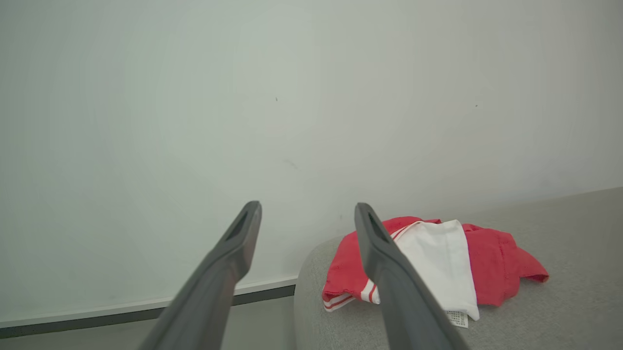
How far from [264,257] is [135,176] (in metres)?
0.393

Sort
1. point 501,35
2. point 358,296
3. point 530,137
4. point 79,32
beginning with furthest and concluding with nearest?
point 530,137
point 501,35
point 79,32
point 358,296

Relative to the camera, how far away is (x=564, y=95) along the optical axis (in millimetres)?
659

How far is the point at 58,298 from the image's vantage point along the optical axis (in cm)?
64.2

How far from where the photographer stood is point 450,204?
74.2 cm

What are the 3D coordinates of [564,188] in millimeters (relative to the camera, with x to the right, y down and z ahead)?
(891, -24, 785)

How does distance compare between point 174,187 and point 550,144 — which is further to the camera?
point 550,144

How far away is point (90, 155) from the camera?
0.535m

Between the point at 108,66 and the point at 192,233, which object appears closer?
the point at 108,66

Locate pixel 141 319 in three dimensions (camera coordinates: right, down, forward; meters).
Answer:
(-0.506, 0.375, 0.703)

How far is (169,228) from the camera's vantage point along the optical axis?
24.70 inches

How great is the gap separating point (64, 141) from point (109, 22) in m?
0.278

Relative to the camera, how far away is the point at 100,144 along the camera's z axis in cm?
53.1

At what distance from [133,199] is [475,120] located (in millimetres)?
927

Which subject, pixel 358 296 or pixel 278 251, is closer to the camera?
pixel 358 296

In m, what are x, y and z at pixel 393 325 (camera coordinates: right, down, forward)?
(0.024, 0.037, 0.067)

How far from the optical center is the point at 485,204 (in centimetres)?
75.3

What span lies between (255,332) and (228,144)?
0.512m

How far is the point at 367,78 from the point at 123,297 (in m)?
0.900

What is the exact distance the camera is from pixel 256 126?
0.573m

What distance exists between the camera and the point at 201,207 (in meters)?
0.622

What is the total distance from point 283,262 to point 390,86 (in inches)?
22.42

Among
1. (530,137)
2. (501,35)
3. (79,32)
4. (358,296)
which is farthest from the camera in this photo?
(530,137)
